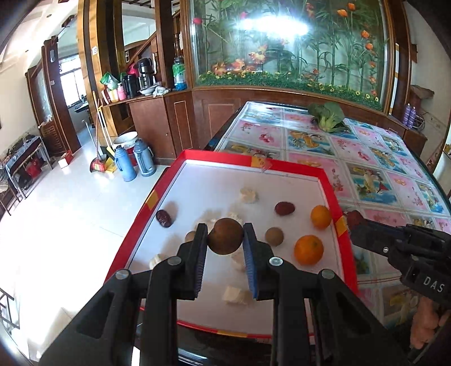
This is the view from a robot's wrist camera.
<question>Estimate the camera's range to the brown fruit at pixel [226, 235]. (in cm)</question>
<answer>10.7 cm</answer>
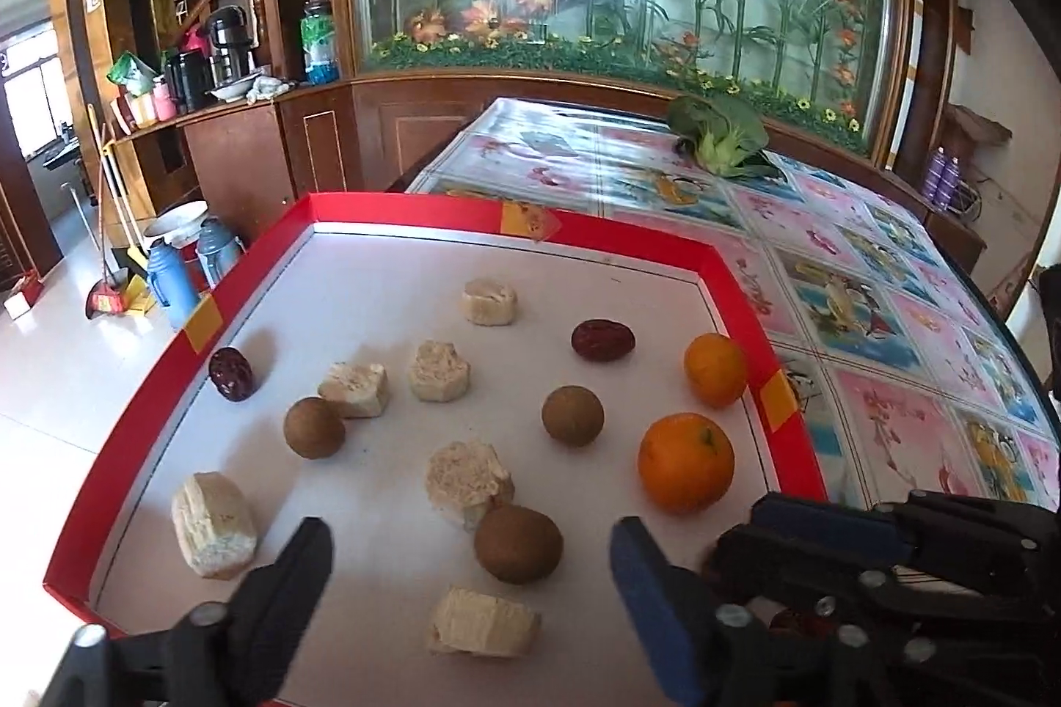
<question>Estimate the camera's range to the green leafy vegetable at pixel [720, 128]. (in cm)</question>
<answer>37.5 cm</answer>
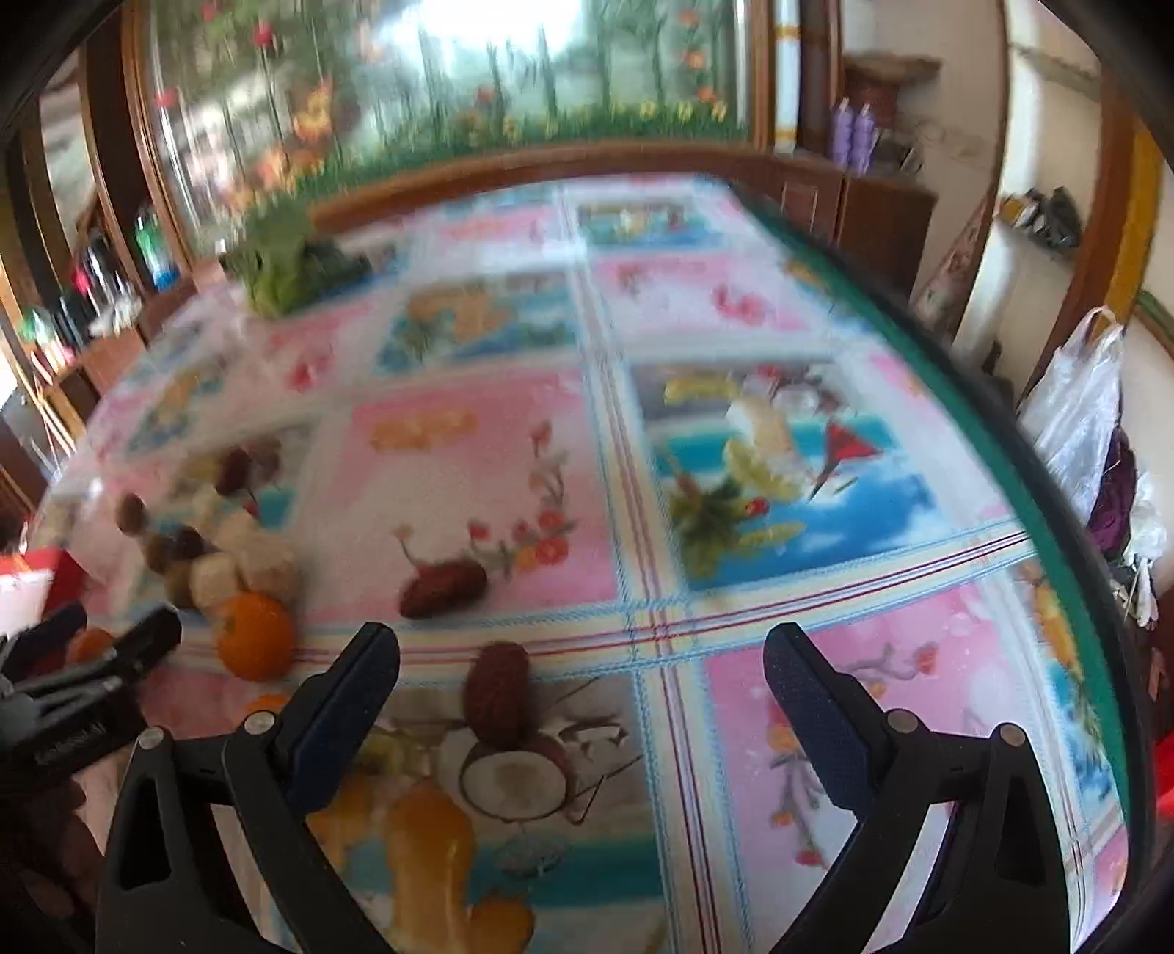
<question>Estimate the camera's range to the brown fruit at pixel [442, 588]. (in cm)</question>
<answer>13.5 cm</answer>
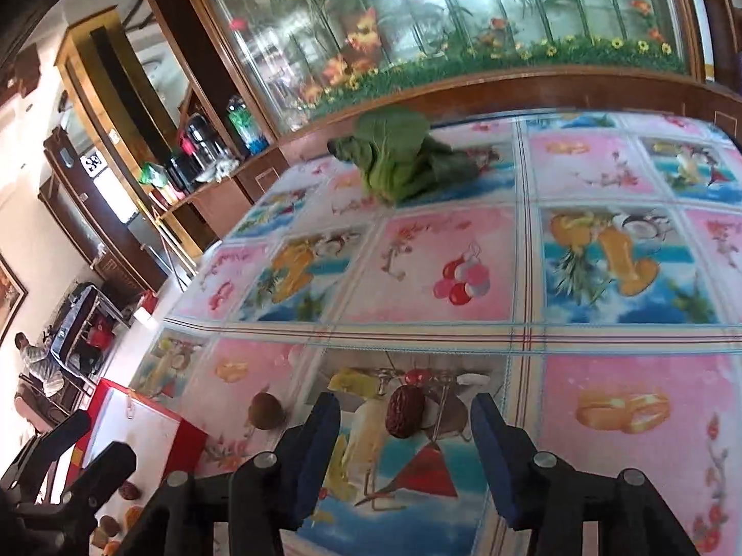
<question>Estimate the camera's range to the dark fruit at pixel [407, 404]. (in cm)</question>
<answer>16.1 cm</answer>
